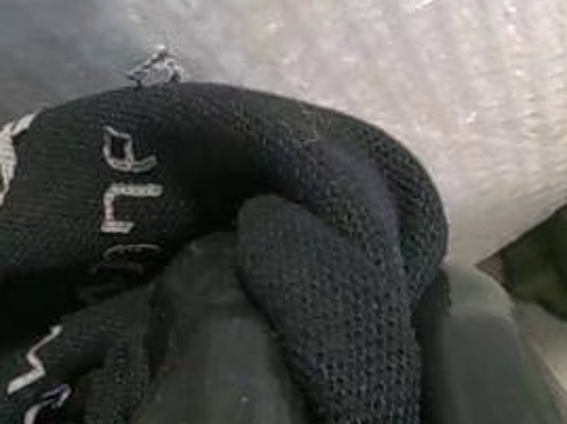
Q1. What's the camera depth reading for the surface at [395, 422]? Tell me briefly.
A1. 6.2 cm.

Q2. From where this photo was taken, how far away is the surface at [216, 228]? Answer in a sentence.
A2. I'd say 9.5 cm.

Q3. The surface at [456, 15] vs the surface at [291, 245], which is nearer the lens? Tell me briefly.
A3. Closer: the surface at [291, 245]

